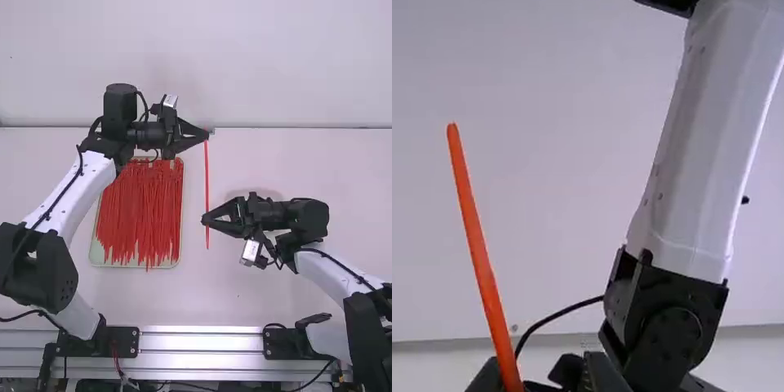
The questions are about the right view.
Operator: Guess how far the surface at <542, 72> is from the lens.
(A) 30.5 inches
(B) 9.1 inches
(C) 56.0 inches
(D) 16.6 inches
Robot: (A) 30.5 inches
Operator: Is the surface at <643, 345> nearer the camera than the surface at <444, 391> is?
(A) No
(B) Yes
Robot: (B) Yes
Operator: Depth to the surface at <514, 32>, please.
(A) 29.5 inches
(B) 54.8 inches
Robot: (A) 29.5 inches
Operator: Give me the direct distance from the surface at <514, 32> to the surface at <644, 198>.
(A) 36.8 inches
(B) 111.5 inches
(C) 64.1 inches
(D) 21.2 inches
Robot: (D) 21.2 inches
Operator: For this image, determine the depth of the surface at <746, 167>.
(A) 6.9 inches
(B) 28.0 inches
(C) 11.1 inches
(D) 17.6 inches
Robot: (C) 11.1 inches
